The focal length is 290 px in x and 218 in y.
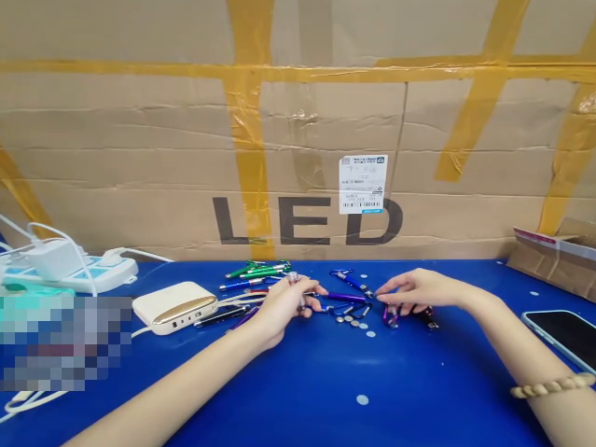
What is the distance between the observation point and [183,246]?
0.568 metres

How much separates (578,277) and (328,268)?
0.387 meters

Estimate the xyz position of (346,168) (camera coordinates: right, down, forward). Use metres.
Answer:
(0.079, -0.115, 0.471)

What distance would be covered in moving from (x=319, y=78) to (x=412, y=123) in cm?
15.5

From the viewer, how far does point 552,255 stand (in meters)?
0.436

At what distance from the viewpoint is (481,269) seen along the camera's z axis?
0.517 metres

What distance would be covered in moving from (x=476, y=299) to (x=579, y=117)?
0.415 m

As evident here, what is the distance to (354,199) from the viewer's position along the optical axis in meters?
0.499

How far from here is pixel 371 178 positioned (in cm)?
47.6

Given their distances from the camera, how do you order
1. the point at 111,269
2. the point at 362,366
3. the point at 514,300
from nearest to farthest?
the point at 362,366
the point at 514,300
the point at 111,269

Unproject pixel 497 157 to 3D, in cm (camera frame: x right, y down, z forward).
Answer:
(31.8, -13.9, 45.5)

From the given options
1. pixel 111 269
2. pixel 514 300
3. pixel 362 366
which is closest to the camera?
pixel 362 366

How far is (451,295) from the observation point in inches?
11.58

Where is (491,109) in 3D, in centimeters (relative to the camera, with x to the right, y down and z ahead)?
(27.8, -21.6, 41.5)

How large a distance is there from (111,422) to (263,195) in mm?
396

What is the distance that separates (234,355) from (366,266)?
338 millimetres

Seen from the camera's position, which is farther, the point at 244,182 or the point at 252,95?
the point at 244,182

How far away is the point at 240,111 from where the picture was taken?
0.437 metres

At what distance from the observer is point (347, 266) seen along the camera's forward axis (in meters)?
0.542

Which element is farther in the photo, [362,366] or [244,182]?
[244,182]

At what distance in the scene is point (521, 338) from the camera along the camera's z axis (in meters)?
0.241

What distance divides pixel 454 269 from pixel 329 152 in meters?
0.361
